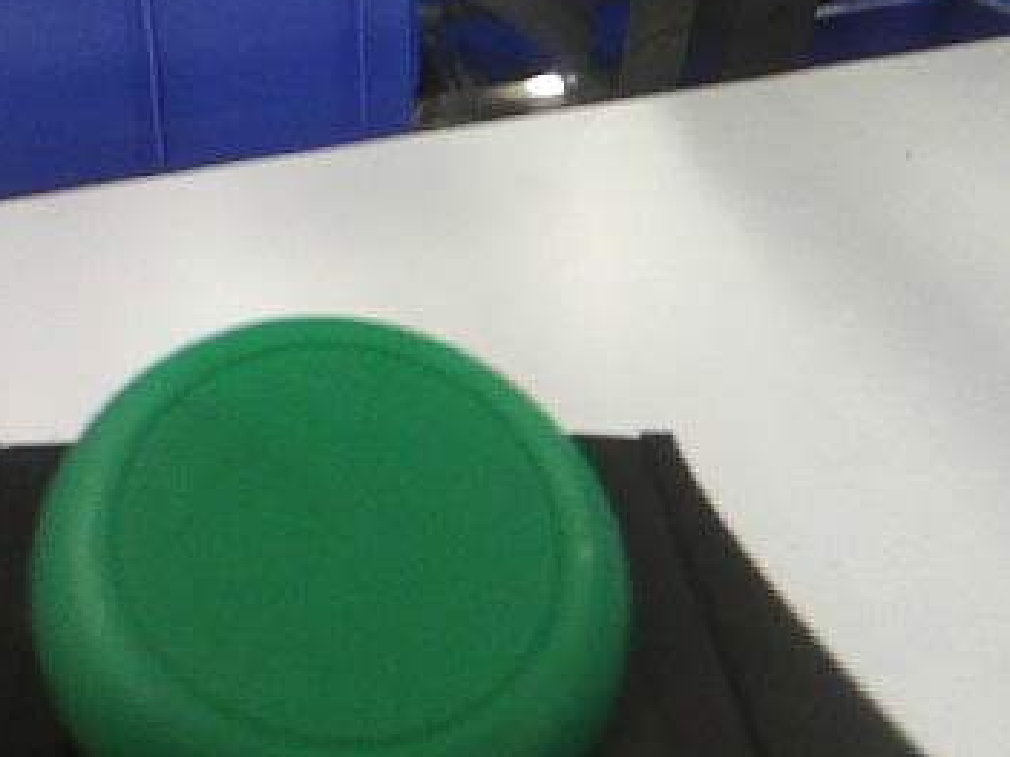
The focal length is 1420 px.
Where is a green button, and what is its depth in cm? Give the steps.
Pixel: (332, 574)
Endpoints: (45, 520), (621, 672)
Apparent size = √((621 - 45)² + (672 - 520)²) = 596 px
Actual size ≈ 3.6 cm
Distance = focal length × actual size / apparent size = 1420 × 3.6 / 596 = 8.6 cm
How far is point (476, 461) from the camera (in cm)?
9.5
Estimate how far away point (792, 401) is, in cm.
50.3
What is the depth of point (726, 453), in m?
0.481
